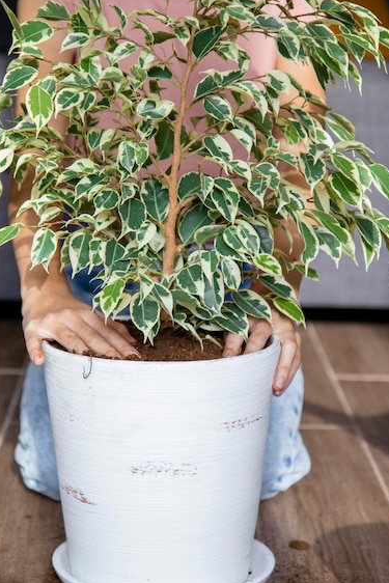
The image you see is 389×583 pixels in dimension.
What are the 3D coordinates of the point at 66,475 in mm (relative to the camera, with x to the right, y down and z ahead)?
(-148, 214, 1071)

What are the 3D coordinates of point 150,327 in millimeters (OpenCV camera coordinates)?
(-45, 37, 948)

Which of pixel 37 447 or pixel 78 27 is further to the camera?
pixel 37 447

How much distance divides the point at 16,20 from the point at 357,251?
158 cm

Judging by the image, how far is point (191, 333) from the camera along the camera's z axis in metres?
1.09

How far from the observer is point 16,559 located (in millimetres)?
1240

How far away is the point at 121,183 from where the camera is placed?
96 centimetres

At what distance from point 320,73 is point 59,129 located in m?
0.45

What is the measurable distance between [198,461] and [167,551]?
0.12m

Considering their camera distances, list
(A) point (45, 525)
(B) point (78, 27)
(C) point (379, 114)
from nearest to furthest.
(B) point (78, 27) → (A) point (45, 525) → (C) point (379, 114)

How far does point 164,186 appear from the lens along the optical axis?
103 cm

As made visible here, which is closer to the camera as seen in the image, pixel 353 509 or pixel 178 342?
pixel 178 342

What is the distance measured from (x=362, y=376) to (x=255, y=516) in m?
0.99

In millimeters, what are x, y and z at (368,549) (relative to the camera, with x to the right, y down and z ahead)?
(245, 362, 1298)

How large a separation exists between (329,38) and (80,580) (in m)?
0.69

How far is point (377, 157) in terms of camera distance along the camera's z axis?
2226 mm

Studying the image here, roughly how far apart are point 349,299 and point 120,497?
4.59 feet

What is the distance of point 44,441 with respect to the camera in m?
1.45

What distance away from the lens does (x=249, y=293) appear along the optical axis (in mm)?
1049

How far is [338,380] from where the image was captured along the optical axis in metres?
2.04

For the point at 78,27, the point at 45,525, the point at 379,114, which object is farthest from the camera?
the point at 379,114

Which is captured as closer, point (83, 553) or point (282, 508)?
point (83, 553)

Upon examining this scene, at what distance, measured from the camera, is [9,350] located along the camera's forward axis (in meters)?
2.18
